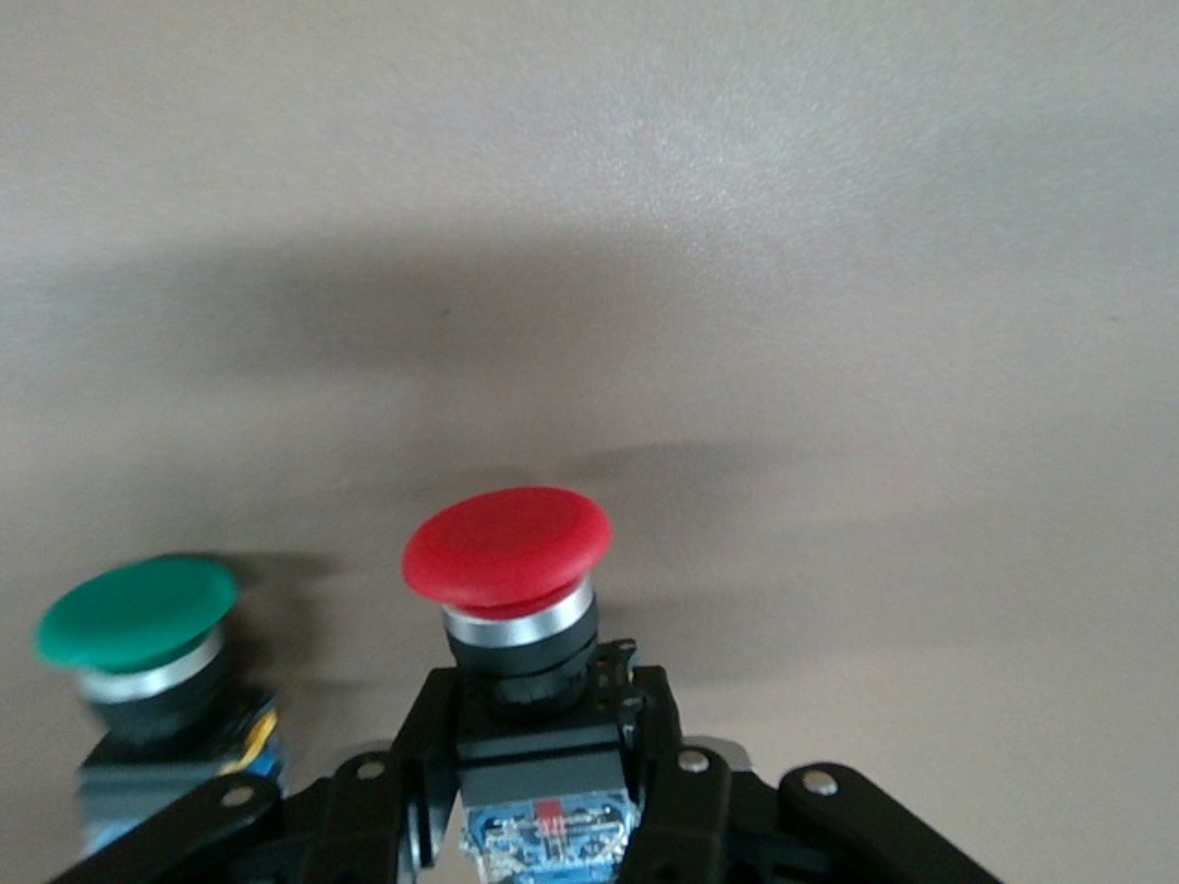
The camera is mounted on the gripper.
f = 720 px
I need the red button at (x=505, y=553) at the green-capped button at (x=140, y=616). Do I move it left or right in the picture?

left

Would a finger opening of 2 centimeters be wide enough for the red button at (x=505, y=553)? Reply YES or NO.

NO

